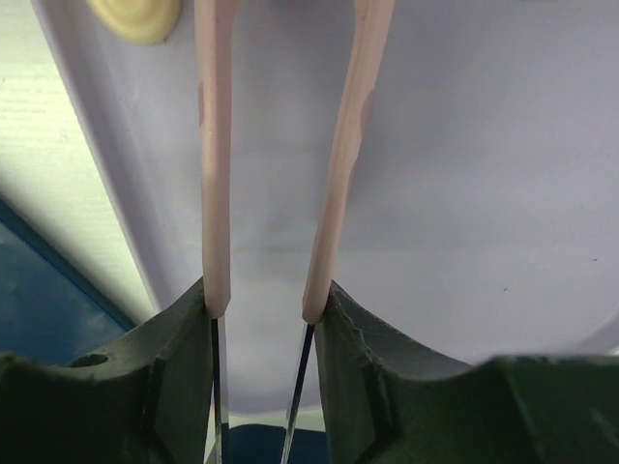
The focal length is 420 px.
Say whether the surface at <231, 373> is located less than 10 cm from the camera that shot this. -> No
Say the depth of the tray near <461, 193>. -> 16.8 cm
Which is at a greater distance from the camera, the surface at <81, 429> or the surface at <447, 338>? -> The surface at <447, 338>
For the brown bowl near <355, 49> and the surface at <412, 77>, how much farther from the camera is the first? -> No brown bowl in view, so I can't say.
